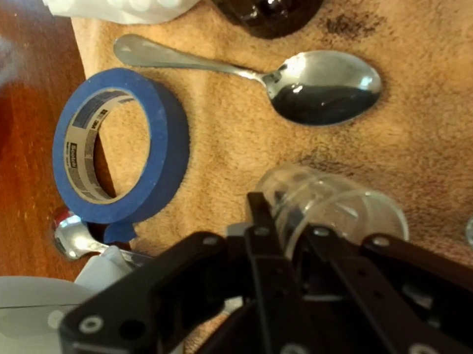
[request] Pushing it away from the image centre, which direction does the blue tape roll go: right or left?
[reply] left
[request] If the image were cropped to keep only x >= width / 2, would the blue tape roll be cut out?
[reply] yes
